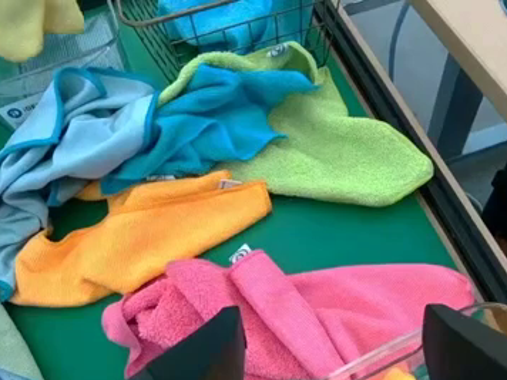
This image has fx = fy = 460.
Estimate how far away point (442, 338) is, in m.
0.093
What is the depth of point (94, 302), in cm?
41.1
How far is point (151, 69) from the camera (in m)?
0.541
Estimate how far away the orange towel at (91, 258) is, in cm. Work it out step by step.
Real size: about 21.9 cm
Endpoints: (12, 300), (231, 186)
Size in pixels = sqrt((231 - 12)^2 + (300 - 186)^2) = 247 px
Distance from the camera = focal length * real size / size in pixels = 460 * 21.9 / 247 = 40.8 cm
